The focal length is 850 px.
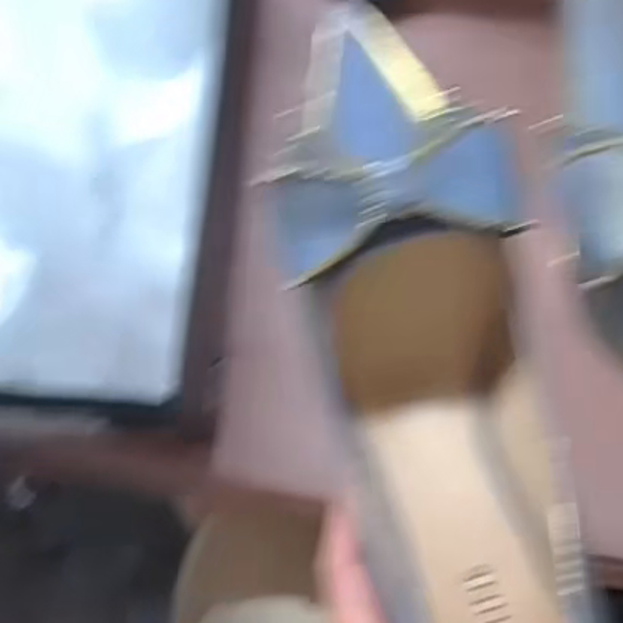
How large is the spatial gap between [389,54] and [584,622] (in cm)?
17.8

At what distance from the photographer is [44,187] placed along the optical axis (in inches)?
14.34

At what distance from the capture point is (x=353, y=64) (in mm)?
266

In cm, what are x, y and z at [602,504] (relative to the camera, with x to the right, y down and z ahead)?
(14.7, 9.6, 42.2)

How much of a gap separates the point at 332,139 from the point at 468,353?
0.085m

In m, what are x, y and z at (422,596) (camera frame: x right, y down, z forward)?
(0.036, 0.090, 0.272)

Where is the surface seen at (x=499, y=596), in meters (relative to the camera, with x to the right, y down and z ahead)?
(0.061, 0.091, 0.272)

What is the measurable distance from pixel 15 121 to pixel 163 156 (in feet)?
0.212

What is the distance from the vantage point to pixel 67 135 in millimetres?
370

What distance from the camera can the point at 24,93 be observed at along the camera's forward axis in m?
0.361

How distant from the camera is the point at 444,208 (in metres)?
0.250

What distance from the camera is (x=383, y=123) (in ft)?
0.871

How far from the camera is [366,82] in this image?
0.266 metres

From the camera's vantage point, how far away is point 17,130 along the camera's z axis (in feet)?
1.176

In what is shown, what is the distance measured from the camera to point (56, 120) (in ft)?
1.207
